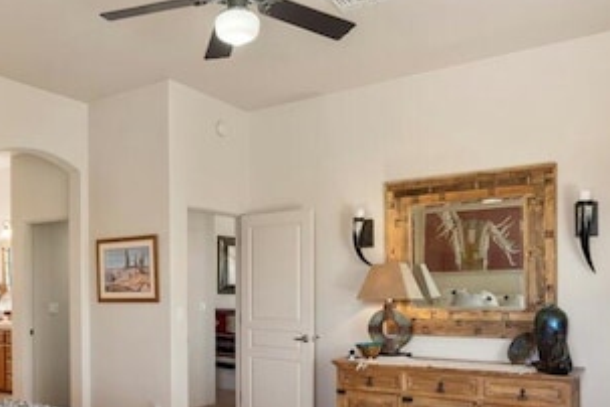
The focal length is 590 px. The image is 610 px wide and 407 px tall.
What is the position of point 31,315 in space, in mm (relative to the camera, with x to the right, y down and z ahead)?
(-2897, 1172, 5792)

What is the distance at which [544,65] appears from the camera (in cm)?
463

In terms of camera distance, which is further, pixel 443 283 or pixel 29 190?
pixel 29 190

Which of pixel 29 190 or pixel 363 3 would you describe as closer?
pixel 363 3

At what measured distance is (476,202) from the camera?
4743 millimetres

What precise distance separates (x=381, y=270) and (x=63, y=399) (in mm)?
3813

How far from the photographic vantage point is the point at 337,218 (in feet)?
17.5

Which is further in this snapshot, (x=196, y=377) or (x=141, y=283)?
(x=196, y=377)

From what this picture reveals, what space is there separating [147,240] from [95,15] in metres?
1.87

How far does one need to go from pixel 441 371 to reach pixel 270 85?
2678mm

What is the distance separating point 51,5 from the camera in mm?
3506

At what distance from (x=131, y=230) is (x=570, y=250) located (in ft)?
11.0

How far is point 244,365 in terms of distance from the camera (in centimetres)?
548

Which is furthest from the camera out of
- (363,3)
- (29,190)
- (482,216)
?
(29,190)

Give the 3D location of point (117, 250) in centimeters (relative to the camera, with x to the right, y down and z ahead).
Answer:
(-166, 42, 500)

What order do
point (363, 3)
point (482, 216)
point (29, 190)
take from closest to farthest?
point (363, 3) → point (482, 216) → point (29, 190)

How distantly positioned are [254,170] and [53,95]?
1968mm

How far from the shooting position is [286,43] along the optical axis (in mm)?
4270

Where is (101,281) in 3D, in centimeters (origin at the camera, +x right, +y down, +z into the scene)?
(-185, 70, 508)

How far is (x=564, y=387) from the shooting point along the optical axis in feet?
12.7

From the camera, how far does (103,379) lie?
16.3ft

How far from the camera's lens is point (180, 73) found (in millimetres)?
4773

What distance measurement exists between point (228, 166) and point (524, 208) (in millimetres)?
2544
